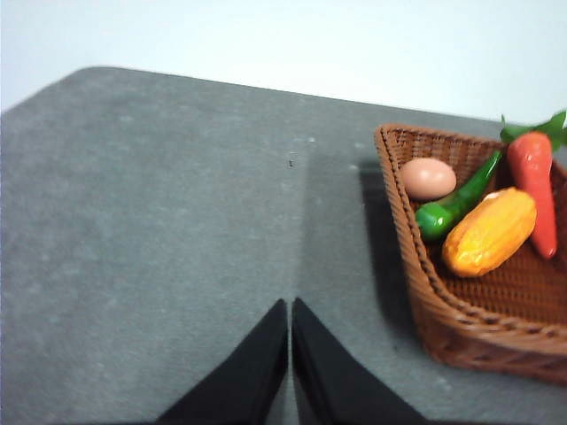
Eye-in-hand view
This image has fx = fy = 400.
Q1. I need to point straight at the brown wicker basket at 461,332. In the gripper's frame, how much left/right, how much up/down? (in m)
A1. 0.089 m to the right / 0.062 m down.

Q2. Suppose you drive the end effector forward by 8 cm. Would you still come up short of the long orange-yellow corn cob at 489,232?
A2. Yes.

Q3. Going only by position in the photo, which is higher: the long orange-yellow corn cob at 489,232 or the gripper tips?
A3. The long orange-yellow corn cob at 489,232.

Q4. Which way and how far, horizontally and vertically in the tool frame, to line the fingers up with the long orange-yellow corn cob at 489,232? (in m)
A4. 0.151 m to the right / 0.051 m down.

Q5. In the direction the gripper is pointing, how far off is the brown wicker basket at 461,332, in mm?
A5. 72 mm.

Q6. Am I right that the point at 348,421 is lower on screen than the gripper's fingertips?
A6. Yes.

